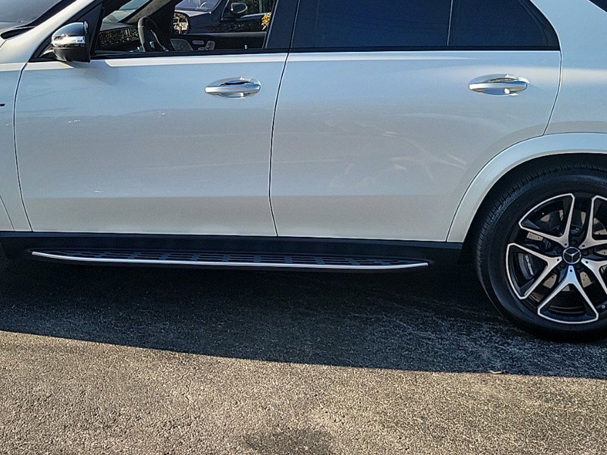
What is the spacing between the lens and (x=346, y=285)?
15.3 feet

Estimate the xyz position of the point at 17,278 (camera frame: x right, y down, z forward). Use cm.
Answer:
(-167, 30, 465)

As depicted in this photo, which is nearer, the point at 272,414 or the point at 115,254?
the point at 272,414

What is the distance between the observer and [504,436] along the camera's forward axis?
10.3 ft

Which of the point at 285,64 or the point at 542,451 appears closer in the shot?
the point at 542,451

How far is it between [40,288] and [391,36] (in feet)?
7.82

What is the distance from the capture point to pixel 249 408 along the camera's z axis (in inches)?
129

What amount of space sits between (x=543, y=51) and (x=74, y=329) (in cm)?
261

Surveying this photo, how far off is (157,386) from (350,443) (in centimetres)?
88

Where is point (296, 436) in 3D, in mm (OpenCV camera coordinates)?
(-31, 782, 3089)

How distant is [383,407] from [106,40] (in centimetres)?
238

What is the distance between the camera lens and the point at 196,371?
3.57 meters

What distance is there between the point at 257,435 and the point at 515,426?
100 centimetres

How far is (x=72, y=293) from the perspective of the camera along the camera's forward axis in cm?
441

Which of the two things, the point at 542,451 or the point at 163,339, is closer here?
the point at 542,451

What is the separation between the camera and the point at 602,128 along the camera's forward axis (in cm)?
369

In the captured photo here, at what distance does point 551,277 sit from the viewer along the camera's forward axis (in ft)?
12.8

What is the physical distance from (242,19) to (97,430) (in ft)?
18.1

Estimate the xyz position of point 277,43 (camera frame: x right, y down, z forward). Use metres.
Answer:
(-0.12, -0.89, 3.82)

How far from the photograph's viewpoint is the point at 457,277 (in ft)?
16.1

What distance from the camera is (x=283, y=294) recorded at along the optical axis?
4486 millimetres
